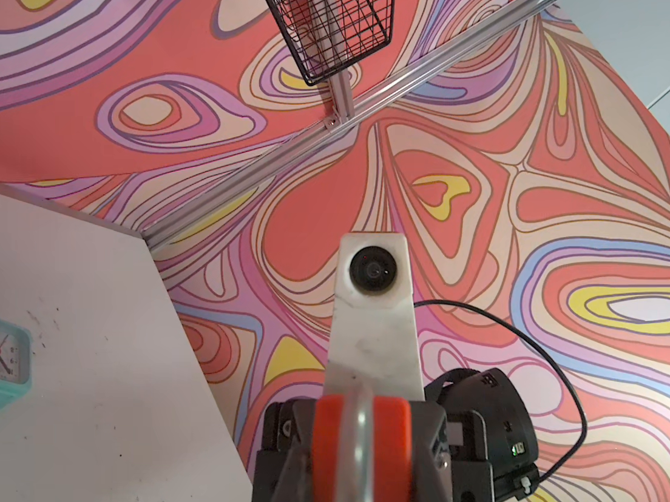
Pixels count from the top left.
<question>How far is the point at (35, 287) from me, looking through this camera?
1. 33.0 cm
2. 47.2 cm
3. 67.5 cm</question>
<answer>2. 47.2 cm</answer>
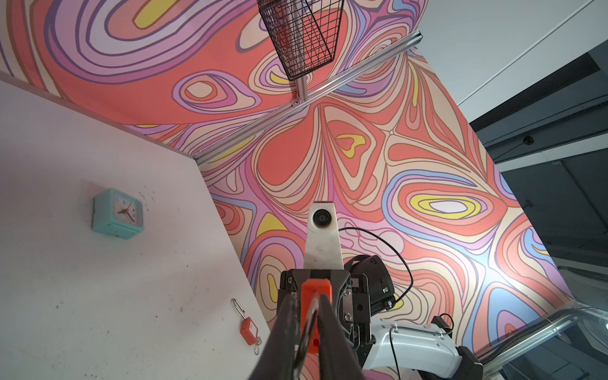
<question>How far is the point at (79, 270) from me, looking through this camera?
1. 49.9 cm
2. 14.9 cm
3. 8.1 cm
4. 27.3 cm</question>
<answer>4. 27.3 cm</answer>
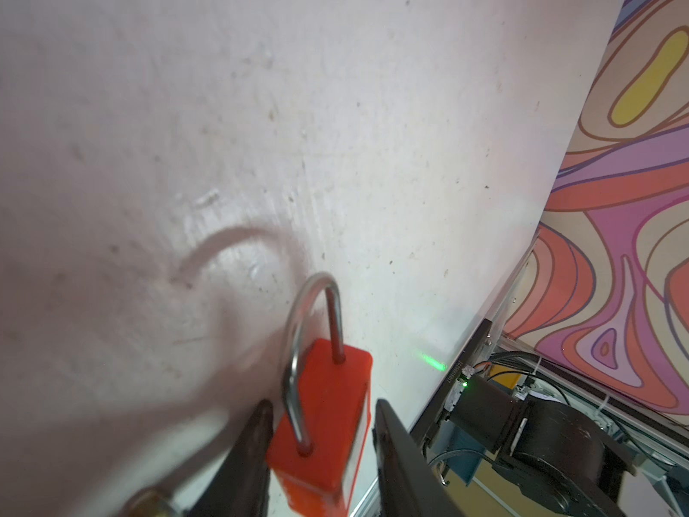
<question>How far is the point at (398, 66) from me, looking through this camera?
1. 8.2 cm
2. 13.4 cm</question>
<answer>1. 8.2 cm</answer>
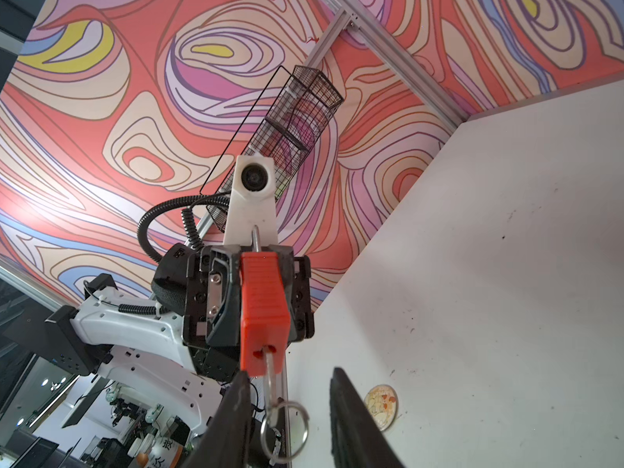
<question>How far is the point at (81, 115) from me, looking through this camera?
1. 129.4 cm
2. 27.1 cm
3. 59.2 cm
4. 12.4 cm</question>
<answer>3. 59.2 cm</answer>
